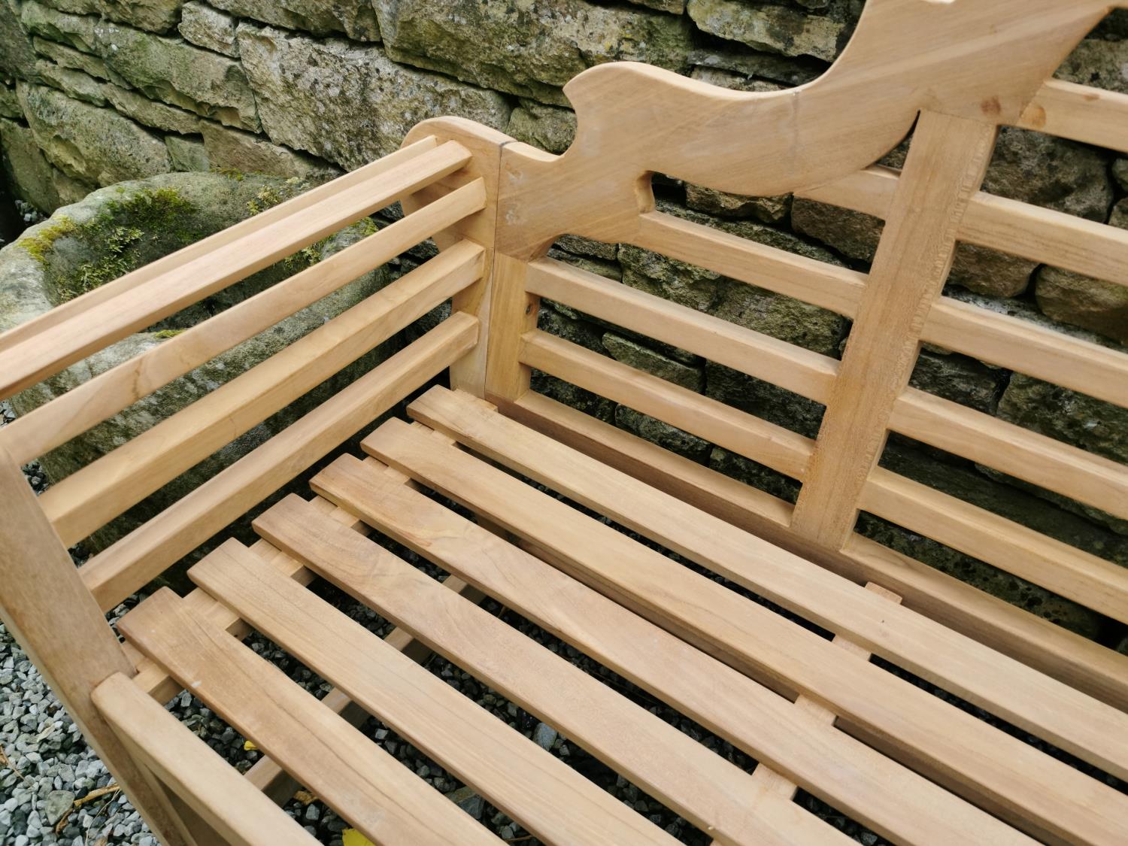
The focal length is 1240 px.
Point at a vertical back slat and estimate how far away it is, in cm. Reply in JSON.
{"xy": [893, 318], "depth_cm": 110.3}
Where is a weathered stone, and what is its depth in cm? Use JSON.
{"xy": [349, 96], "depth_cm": 155.4}
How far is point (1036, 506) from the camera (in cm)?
133.5
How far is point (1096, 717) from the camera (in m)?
1.089
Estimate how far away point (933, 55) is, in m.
1.005
